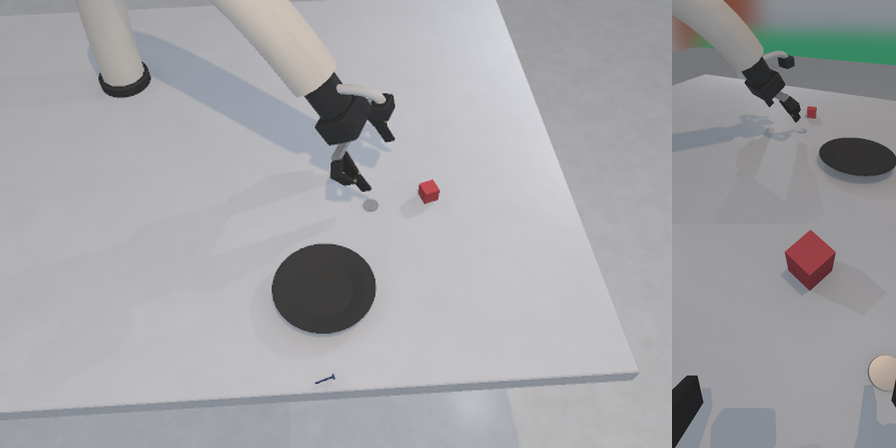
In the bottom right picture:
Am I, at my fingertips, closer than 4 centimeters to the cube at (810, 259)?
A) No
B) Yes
A)
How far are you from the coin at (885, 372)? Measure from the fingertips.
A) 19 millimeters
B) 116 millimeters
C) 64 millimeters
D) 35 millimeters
C)
